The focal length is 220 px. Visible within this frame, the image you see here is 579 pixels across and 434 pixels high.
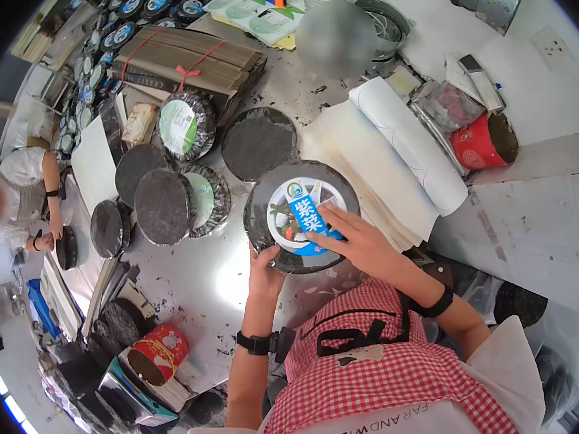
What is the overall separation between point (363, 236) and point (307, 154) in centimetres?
32.8

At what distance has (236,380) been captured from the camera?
307 millimetres

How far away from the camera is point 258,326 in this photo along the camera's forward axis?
349mm

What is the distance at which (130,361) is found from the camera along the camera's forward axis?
50.7cm

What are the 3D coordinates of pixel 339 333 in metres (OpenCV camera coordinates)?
(0.082, 0.194, 0.331)

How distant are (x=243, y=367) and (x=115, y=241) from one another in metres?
0.60

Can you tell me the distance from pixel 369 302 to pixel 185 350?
64.6cm

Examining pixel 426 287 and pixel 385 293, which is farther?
pixel 385 293

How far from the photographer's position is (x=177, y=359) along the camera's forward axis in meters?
0.56

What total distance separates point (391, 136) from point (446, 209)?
0.26 metres

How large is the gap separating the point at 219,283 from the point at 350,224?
1.489 ft

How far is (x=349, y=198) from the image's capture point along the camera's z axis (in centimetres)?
39.1

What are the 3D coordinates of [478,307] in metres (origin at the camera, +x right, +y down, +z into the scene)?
(0.719, 0.338, 0.566)

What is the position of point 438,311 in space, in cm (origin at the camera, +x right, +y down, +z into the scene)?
(24.7, 15.6, 28.7)

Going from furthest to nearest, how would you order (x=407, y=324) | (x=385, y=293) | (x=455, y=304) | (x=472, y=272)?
(x=472, y=272), (x=385, y=293), (x=407, y=324), (x=455, y=304)

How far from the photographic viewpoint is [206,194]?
1.843 feet

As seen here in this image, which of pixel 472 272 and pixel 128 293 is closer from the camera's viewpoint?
pixel 128 293

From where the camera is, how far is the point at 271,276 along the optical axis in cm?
38.3

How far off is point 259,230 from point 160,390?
32.71 inches

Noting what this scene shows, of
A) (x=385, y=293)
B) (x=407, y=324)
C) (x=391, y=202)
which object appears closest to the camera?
(x=407, y=324)

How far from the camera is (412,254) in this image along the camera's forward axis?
886 millimetres

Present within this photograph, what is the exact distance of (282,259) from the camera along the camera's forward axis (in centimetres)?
37.7

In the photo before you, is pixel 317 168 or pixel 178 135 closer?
pixel 317 168
